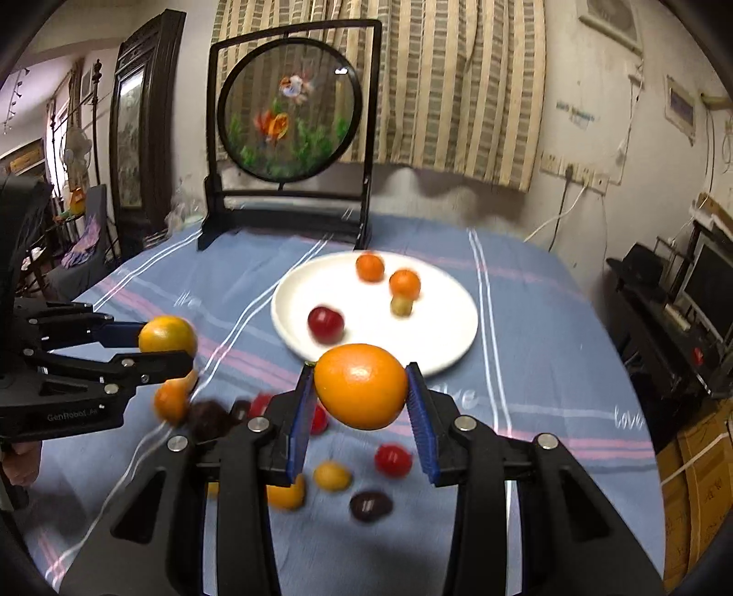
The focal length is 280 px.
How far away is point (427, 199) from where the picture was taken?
108.3 centimetres

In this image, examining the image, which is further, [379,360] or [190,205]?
[190,205]

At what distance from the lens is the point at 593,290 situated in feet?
3.345

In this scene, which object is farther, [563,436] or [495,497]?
[563,436]

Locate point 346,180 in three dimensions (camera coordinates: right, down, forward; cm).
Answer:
(-7.0, -49.9, 111.9)

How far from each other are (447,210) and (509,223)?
0.867 ft

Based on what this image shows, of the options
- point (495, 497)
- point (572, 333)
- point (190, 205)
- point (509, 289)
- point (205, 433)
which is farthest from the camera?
point (190, 205)

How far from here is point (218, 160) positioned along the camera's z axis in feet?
3.969

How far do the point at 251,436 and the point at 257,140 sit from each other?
1.811 ft

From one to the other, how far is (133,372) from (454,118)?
108.0 centimetres

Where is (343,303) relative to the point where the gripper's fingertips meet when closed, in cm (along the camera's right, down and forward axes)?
(-2.7, -3.1, 25.5)

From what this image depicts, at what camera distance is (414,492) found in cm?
18.1

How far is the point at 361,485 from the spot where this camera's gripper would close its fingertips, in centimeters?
12.5

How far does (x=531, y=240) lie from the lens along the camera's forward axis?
99.0cm

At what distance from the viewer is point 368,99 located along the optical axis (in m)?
0.389

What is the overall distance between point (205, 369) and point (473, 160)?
36.76 inches

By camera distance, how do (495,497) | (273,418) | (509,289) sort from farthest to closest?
(509,289) → (273,418) → (495,497)

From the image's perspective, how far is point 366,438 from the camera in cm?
22.3

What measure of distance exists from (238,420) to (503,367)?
28.1cm

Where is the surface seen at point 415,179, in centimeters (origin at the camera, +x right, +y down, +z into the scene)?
(20.9, -48.1, 104.9)

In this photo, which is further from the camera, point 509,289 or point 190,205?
point 190,205

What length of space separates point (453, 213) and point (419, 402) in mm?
1120

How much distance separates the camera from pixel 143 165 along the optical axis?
104.5cm

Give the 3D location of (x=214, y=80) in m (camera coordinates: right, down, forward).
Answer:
(-0.304, -0.447, 0.383)

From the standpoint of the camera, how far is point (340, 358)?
4.24 inches

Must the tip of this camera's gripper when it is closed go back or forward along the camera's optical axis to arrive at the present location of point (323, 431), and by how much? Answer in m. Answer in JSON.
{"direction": "forward", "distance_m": 0.097}

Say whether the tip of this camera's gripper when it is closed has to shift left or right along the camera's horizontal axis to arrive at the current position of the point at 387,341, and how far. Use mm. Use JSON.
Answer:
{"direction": "right", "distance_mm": 27}
